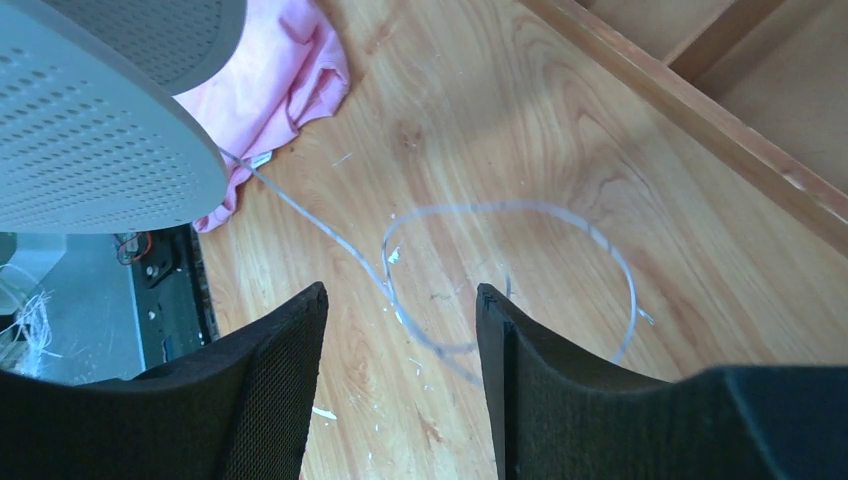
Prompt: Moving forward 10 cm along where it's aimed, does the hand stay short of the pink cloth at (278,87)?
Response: Yes.

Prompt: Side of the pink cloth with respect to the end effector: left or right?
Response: Left.

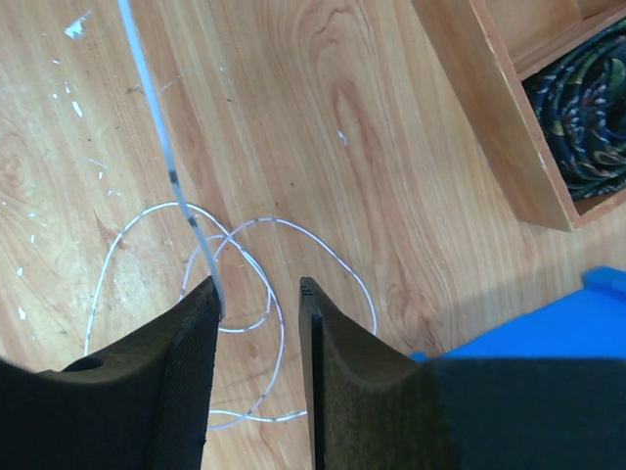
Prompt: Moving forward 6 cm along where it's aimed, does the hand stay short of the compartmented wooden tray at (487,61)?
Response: Yes.

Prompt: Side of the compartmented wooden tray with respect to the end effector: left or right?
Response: Right.

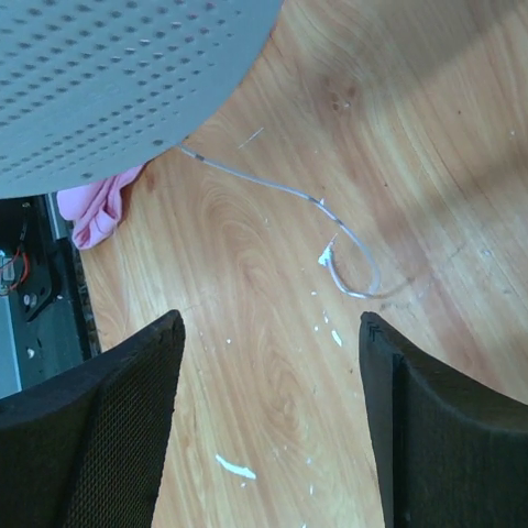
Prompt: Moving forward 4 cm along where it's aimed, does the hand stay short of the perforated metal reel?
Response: No.

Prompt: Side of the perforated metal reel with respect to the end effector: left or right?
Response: Left.

